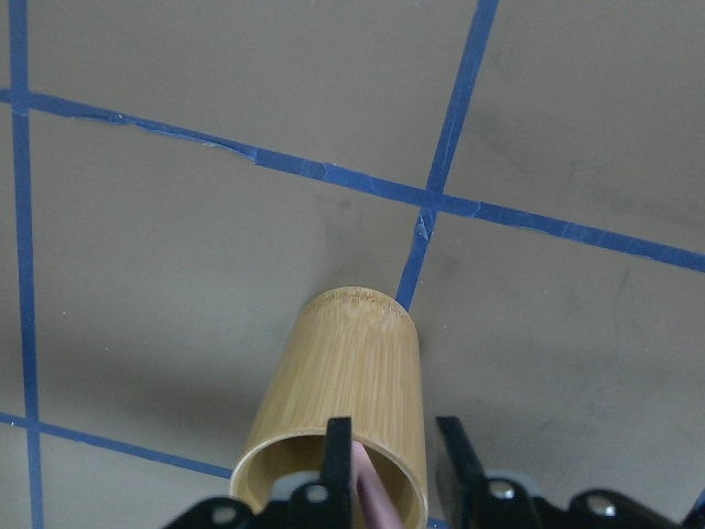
- Which is nearer in depth, the surface at (537, 53) or the surface at (295, 214)?
A. the surface at (295, 214)
B. the surface at (537, 53)
- B
- Find which of the surface at (159, 129) and the surface at (208, 509) lies farther from the camera.
A. the surface at (159, 129)
B. the surface at (208, 509)
- A
- Given 40 cm, is the surface at (465, 230) nearer the camera than that?
A. Yes
B. No
- A
- Determine whether the surface at (82, 333) is positioned farther from the camera than the surface at (194, 103).
A. Yes
B. No
- A
- What distance separates the surface at (208, 509) from the surface at (295, 214)?
A. 21.0 cm
B. 4.6 cm
C. 9.8 cm
- A
